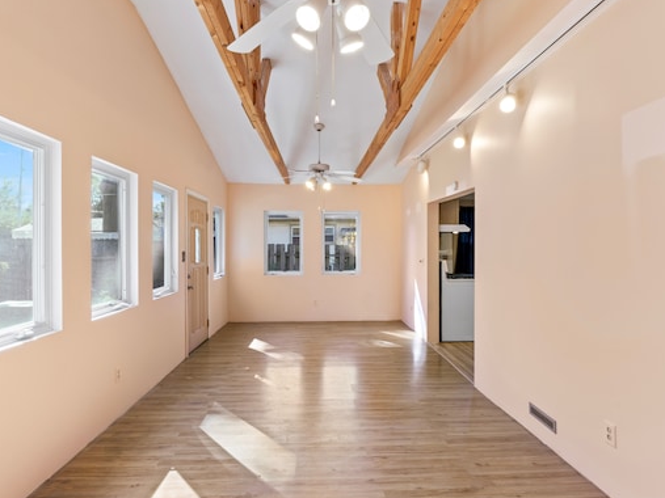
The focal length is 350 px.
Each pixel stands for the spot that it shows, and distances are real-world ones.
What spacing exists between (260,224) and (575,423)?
18.1 feet

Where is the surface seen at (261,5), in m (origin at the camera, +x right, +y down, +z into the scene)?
(-0.68, -2.33, 3.35)

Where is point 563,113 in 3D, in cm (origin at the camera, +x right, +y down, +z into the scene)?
(155, -91, 240)

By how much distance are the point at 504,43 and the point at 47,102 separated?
316 cm

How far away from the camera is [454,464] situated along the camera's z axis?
2.38 metres

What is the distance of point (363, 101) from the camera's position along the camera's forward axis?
15.9 ft

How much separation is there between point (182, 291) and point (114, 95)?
7.95ft

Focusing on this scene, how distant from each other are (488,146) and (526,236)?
1035mm

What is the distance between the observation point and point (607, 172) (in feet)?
6.74

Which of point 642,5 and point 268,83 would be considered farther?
point 268,83

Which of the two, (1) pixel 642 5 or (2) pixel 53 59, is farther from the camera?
(2) pixel 53 59

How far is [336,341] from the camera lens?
5397 mm

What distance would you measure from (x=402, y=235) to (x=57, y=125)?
18.2ft

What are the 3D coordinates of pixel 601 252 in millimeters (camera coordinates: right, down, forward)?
(1567, 17, 2100)

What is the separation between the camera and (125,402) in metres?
3.03

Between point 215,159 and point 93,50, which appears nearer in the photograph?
point 93,50

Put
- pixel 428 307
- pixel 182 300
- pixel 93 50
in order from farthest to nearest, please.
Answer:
pixel 428 307 > pixel 182 300 > pixel 93 50

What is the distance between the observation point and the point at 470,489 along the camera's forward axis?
2142mm

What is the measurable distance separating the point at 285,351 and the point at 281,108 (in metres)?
3.35

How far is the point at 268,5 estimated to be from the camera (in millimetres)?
3371

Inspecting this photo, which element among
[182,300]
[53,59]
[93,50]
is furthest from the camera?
[182,300]

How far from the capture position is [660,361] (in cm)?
176

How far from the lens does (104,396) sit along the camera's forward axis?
272 cm
